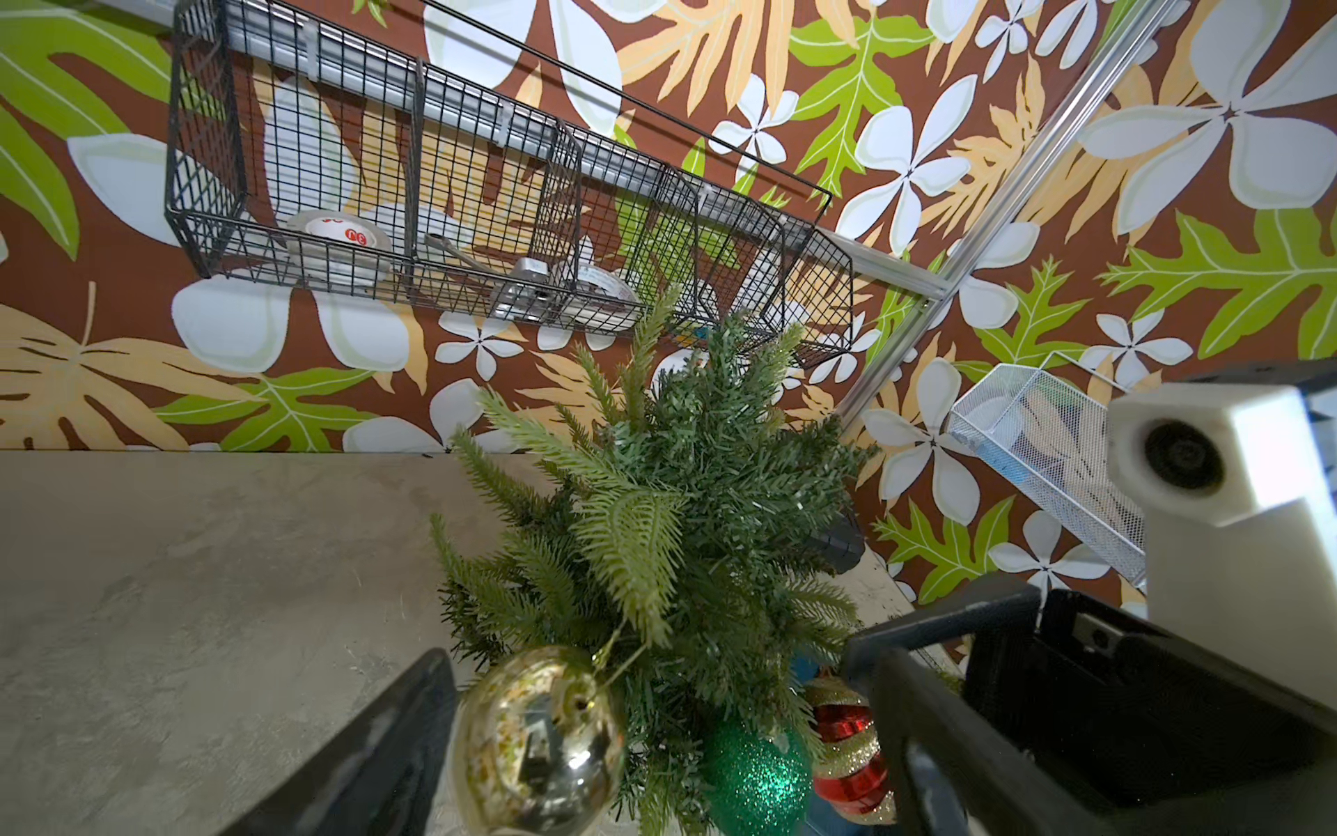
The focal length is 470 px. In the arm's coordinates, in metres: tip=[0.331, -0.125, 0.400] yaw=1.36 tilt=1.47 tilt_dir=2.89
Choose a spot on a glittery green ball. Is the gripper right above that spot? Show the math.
Glittery green ball: pixel (756, 777)
Spot straight below the gripper: below the picture
Gap right in the picture ≈ 0.098 m
Gap up in the picture ≈ 0.040 m
Picture right, in the arm's axes = (cos(yaw), sin(yaw)) = (cos(1.36), sin(1.36)) = (0.209, 0.978)
Picture up, in the arm's axes = (-sin(yaw), cos(yaw)) = (-0.978, 0.209)
Move = gap right × picture right + gap up × picture up = 0.098 × (0.209, 0.978) + 0.040 × (-0.978, 0.209) = (-0.019, 0.104) m
Goal = tip + move = (0.331, -0.125) + (-0.019, 0.104) = (0.312, -0.021) m
Distance to move = √((-0.019)² + 0.104²) = 0.106 m
Lined up (within 0.02 m)? 0.106 ≥ 0.02, so no
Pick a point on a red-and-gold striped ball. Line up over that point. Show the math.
Red-and-gold striped ball: pixel (849, 754)
Spot straight below the gripper: below the picture
Gap right in the picture ≈ 0.152 m
Gap up in the picture ≈ 0.057 m
Picture right, in the arm's axes = (cos(yaw), sin(yaw)) = (cos(1.36), sin(1.36)) = (0.209, 0.978)
Picture up, in the arm's axes = (-sin(yaw), cos(yaw)) = (-0.978, 0.209)
Move = gap right × picture right + gap up × picture up = 0.152 × (0.209, 0.978) + 0.057 × (-0.978, 0.209) = (-0.024, 0.161) m
Goal = tip + move = (0.331, -0.125) + (-0.024, 0.161) = (0.307, 0.036) m
Distance to move = √((-0.024)² + 0.161²) = 0.163 m
Lined up already (within 0.02 m)? 0.163 ≥ 0.02, so no
